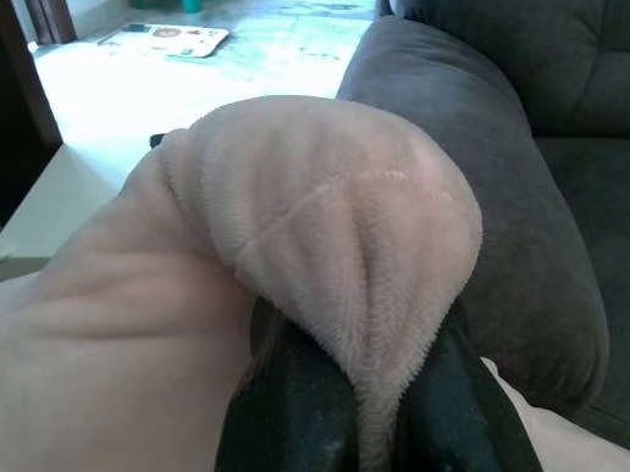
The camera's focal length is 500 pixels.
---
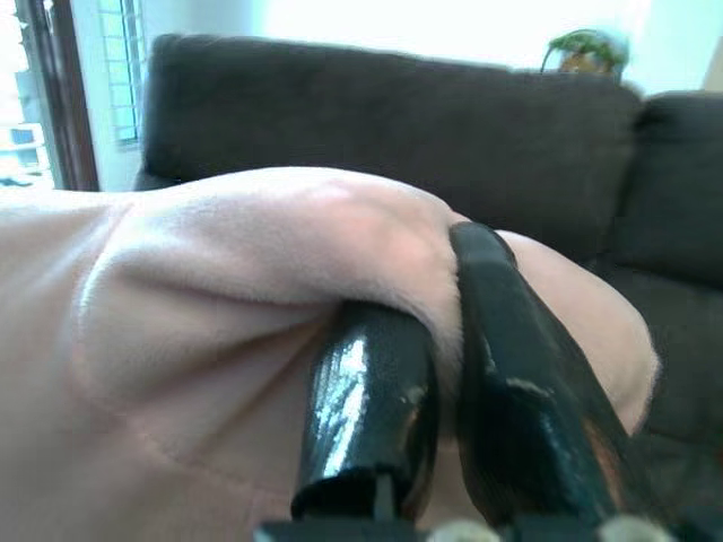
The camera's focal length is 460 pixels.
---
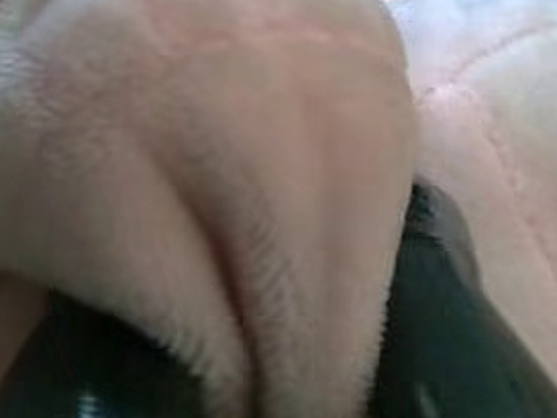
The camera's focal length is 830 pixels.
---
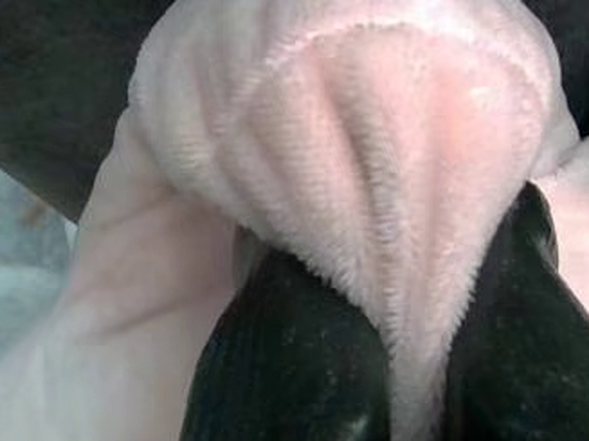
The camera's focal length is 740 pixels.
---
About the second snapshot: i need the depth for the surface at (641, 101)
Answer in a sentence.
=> The surface at (641, 101) sits about 55.8 cm away.
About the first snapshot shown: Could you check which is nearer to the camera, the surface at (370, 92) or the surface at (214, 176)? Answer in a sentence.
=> The surface at (214, 176) is in front.
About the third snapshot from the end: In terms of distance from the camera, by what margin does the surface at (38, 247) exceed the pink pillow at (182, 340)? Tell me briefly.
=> 3.4 cm more distance.
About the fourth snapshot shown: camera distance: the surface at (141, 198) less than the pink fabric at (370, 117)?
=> No.
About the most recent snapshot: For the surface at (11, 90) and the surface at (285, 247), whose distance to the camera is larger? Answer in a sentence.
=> The surface at (11, 90) is the farther one.
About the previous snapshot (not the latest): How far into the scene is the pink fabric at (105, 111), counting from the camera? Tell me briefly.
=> Roughly 6.0 cm from the viewpoint.
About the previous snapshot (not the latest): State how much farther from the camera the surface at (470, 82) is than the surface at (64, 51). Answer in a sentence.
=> The gap is 4.7 cm.
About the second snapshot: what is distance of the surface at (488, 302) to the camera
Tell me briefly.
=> About 6.1 cm.
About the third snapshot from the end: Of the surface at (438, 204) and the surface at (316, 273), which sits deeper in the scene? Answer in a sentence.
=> I'd go with the surface at (438, 204).
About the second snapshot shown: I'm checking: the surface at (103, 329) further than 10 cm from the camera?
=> No.
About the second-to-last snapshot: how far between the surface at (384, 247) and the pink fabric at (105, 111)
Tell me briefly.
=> approx 2.4 cm
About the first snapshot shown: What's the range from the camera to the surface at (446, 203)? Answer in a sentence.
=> The surface at (446, 203) sits about 6.8 cm away.
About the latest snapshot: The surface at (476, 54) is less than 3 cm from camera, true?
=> No.
